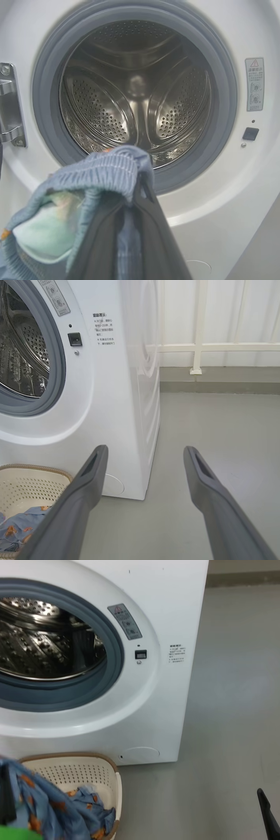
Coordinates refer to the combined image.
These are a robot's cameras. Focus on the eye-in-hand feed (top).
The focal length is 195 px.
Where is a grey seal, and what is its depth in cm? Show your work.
Location: (46, 98)
Edge pixels: (37, 57), (235, 117)
Span in the image = √((235 - 37)² + (117 - 57)²) = 207 px
Physical span ≈ 30.3 cm
Distance = focal length × physical span / span in the image = 195 × 30.3 / 207 = 28.5 cm
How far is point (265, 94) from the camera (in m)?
0.285
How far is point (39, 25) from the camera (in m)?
0.246
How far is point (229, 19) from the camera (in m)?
0.241
